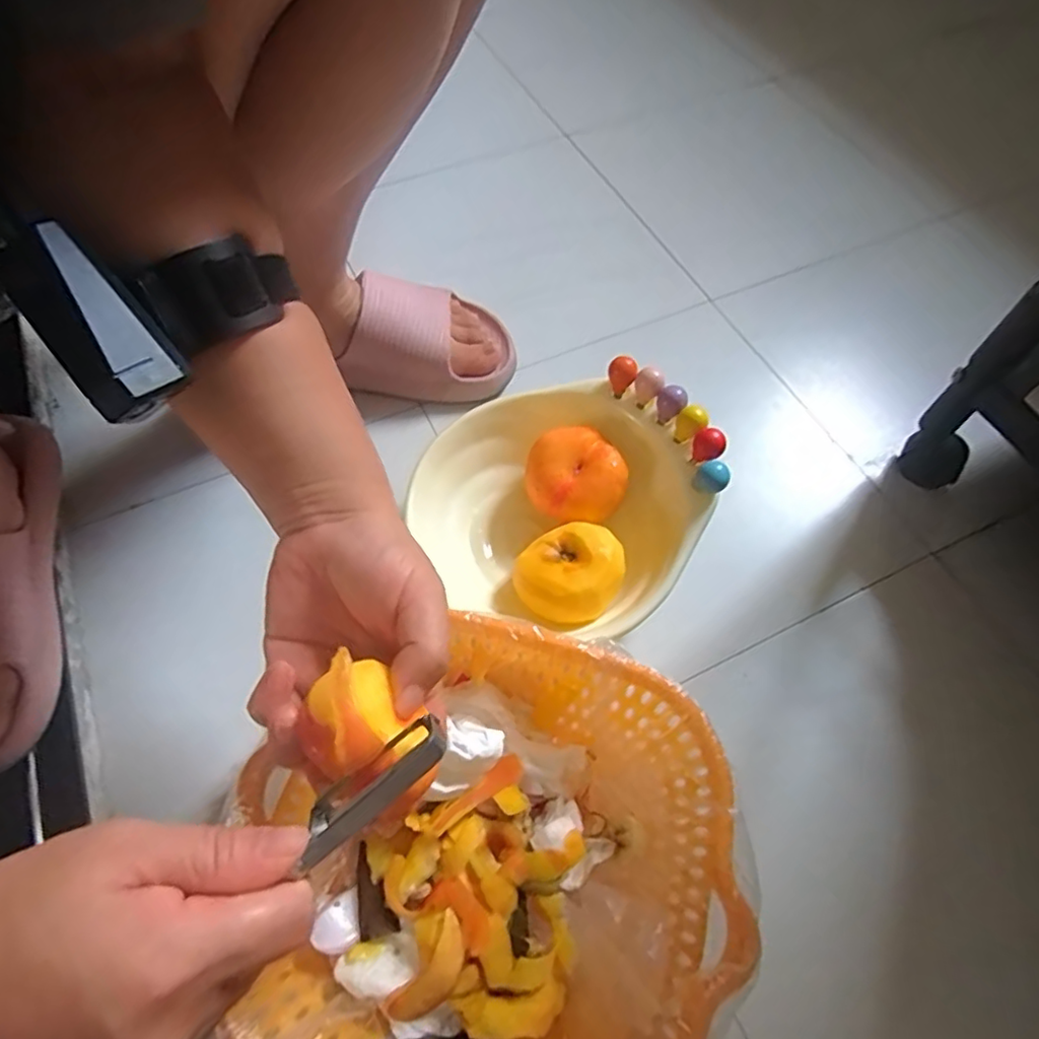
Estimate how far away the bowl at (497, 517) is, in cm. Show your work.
Edges: (404, 508), (715, 508)
Physical span ≈ 21.7 cm
Apparent span = 715 - 404 = 311 px
Focal length ≈ 620 px
Distance = focal length × physical span / apparent span = 620 × 21.7 / 311 = 43.3 cm
